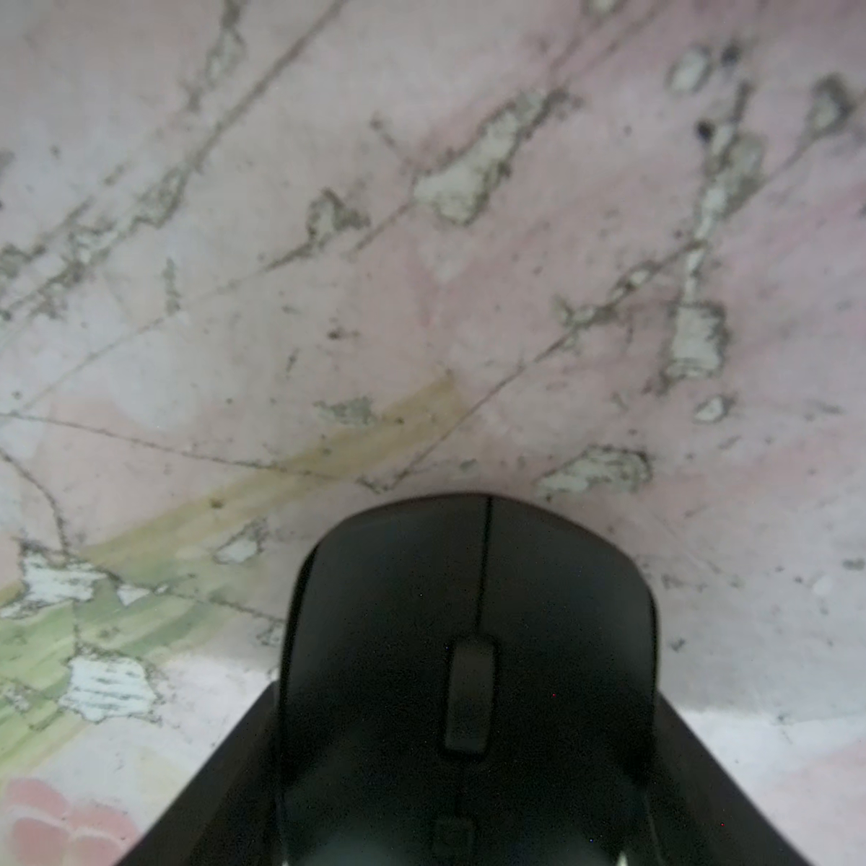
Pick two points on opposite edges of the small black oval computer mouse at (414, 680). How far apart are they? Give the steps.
Actual size ~ 5.9 cm
Endpoints: (281, 680), (655, 680)
Size in the image = 655 - 281 = 374 px
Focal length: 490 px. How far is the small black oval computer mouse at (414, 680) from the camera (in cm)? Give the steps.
Depth = focal length * actual size / size in the image = 490 * 5.9 / 374 = 7.7 cm
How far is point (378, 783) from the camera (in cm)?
7.3
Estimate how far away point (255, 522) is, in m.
0.089
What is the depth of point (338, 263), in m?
0.069
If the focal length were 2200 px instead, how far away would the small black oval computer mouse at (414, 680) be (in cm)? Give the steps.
Depth = focal length * actual size / size in the image = 2200 * 5.9 / 374 = 34.7 cm
